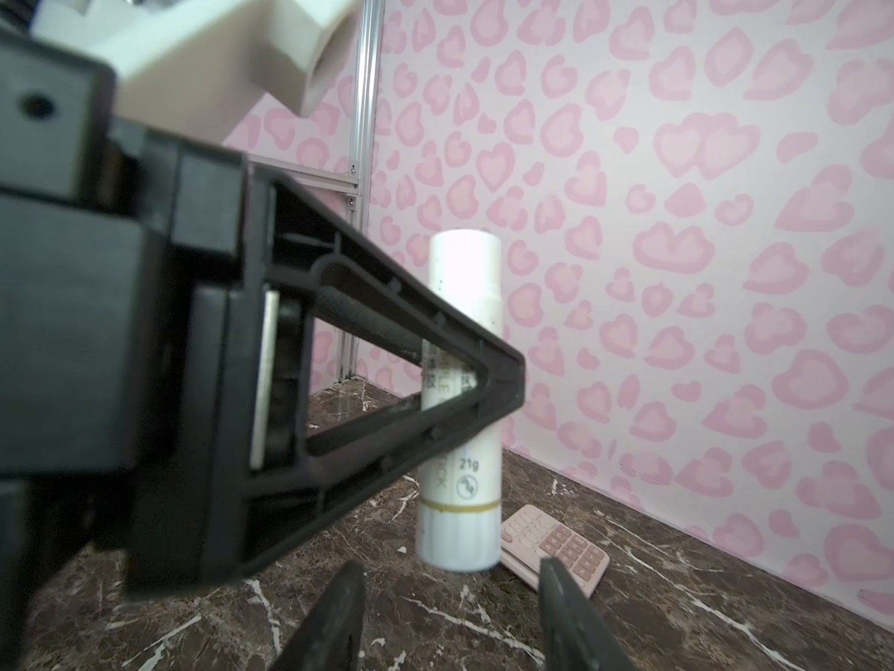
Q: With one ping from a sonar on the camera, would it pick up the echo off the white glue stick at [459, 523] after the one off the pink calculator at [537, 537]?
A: no
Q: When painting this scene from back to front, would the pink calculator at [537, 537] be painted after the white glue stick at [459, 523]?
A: no
